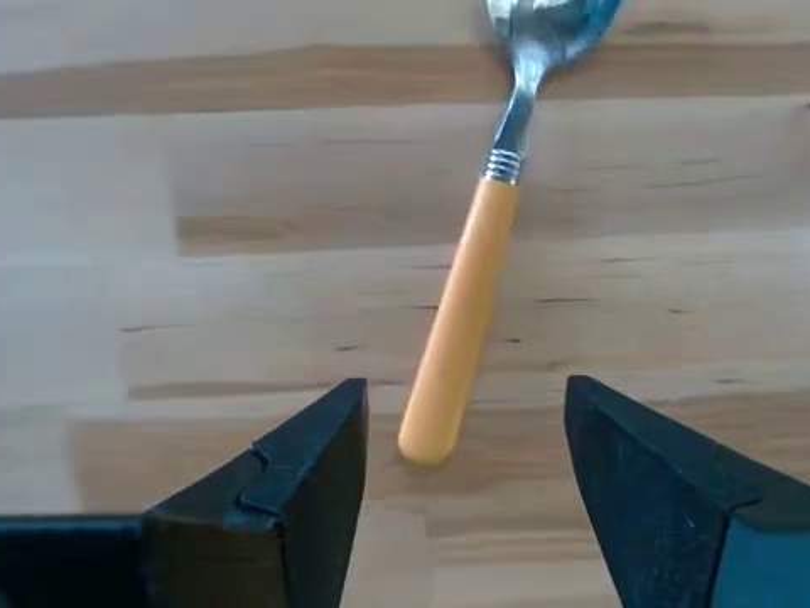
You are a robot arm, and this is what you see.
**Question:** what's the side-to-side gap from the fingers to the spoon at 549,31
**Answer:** From here, 27 mm to the right.

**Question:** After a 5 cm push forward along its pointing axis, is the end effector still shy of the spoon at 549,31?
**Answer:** Yes.

